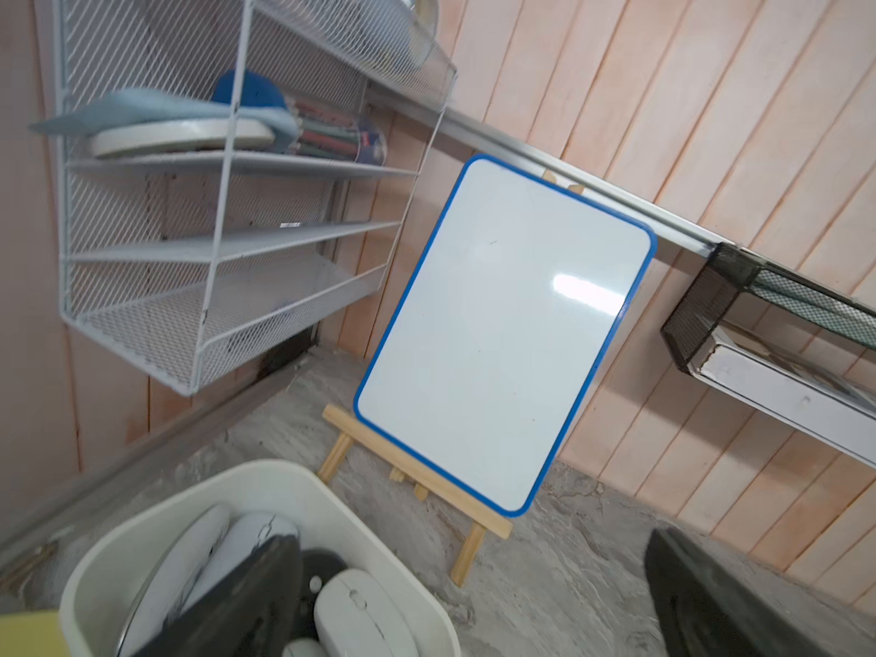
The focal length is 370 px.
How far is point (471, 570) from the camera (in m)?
0.38
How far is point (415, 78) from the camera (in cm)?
38.4
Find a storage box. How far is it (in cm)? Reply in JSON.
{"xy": [747, 368], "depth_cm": 36.2}
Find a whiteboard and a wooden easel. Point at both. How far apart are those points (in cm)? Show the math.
Whiteboard: at (532, 265), depth: about 36.0 cm
Wooden easel: at (408, 468), depth: about 35.6 cm
Difference in the image plane: about 22.0 cm
Depth difference = 36.0 - 35.6 = 0.4 cm
Total distance = sqrt(difference in the image plane^2 + depth difference^2) = sqrt(22.0^2 + 0.4^2) = 22.0 cm
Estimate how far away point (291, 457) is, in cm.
41.6
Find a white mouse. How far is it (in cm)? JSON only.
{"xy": [357, 594], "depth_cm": 30.0}
